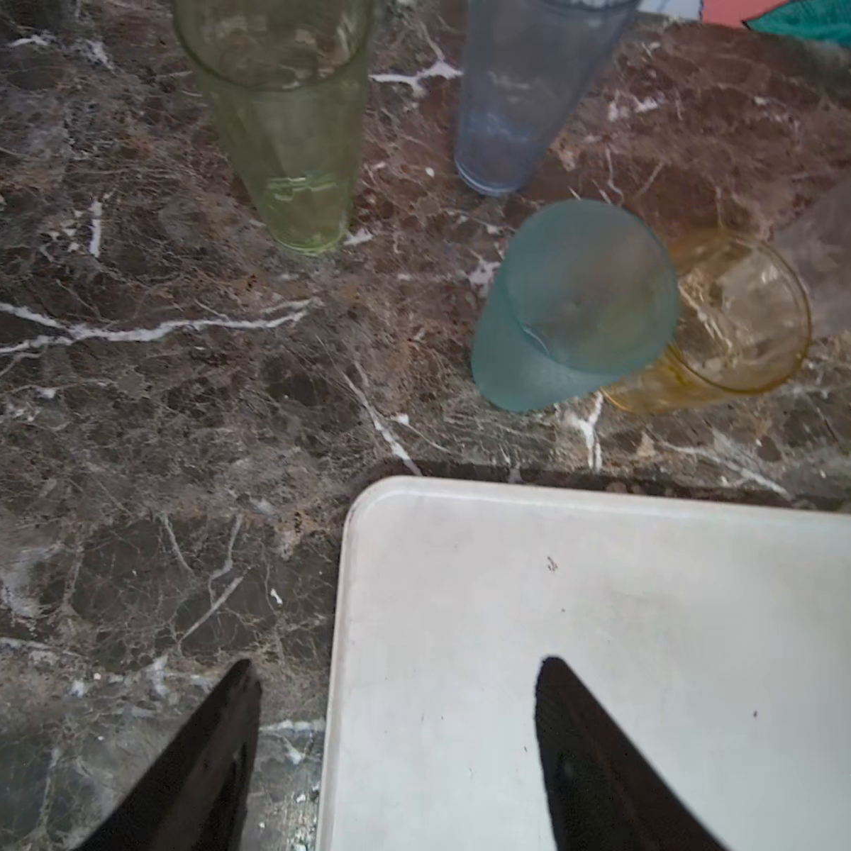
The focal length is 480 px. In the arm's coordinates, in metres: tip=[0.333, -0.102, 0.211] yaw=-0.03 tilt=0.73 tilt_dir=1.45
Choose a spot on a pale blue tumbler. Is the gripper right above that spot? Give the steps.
Pale blue tumbler: pixel (584, 303)
Where the gripper would land: (361, 594)
Error right in the image ≈ 0.092 m
Error up in the image ≈ 0.121 m
Image right, in the arm's axes = (cos(yaw), sin(yaw)) = (cos(-0.03), sin(-0.03)) = (1.000, -0.030)
Image up, in the arm's axes = (-sin(yaw), cos(yaw)) = (0.030, 1.000)
Move = error right * image right + error up * image up = 0.092 * (1.000, -0.030) + 0.121 * (0.030, 1.000) = (0.096, 0.118) m
Goal = tip + move = (0.333, -0.102) + (0.096, 0.118) = (0.429, 0.016) m
Length of the move = sqrt(0.096^2 + 0.118^2) = 0.152 m
Lined up (within 0.02 m)? 0.152 >= 0.02, so no
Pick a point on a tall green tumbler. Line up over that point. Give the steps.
Tall green tumbler: pixel (291, 140)
Where the gripper would land: (361, 594)
Error right in the image ≈ -0.038 m
Error up in the image ≈ 0.197 m
Image right, in the arm's axes = (cos(yaw), sin(yaw)) = (cos(-0.03), sin(-0.03)) = (1.000, -0.030)
Image up, in the arm's axes = (-sin(yaw), cos(yaw)) = (0.030, 1.000)
Move = error right * image right + error up * image up = -0.038 * (1.000, -0.030) + 0.197 * (0.030, 1.000) = (-0.032, 0.198) m
Goal = tip + move = (0.333, -0.102) + (-0.032, 0.198) = (0.301, 0.096) m
Length of the move = sqrt((-0.032)^2 + 0.198^2) = 0.201 m
Lined up already (within 0.02 m)? 0.201 >= 0.02, so no
